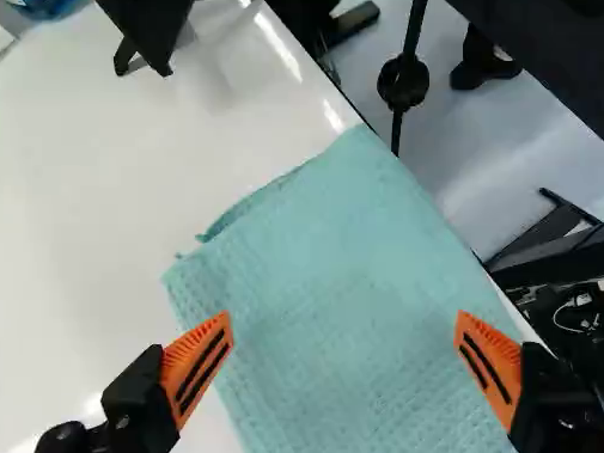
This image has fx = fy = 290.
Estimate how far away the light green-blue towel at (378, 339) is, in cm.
19.3
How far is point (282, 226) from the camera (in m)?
0.21
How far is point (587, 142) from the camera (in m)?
1.03
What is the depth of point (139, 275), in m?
0.22
